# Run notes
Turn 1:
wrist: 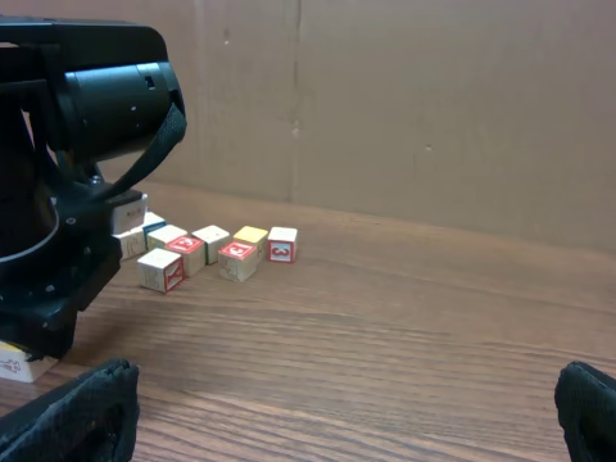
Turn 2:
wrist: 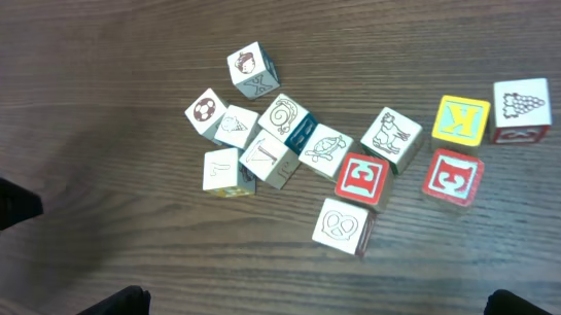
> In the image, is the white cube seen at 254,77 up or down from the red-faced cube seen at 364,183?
up
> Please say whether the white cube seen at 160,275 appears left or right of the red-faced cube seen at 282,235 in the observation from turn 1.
left
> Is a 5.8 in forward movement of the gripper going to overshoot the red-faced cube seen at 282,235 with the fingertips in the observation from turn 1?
no
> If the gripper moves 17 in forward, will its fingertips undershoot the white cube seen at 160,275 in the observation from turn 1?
no
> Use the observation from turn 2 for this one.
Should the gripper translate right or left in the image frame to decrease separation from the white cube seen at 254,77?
left
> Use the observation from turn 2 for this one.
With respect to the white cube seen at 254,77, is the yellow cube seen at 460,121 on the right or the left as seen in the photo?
right
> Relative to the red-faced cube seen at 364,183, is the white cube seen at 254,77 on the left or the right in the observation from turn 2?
left
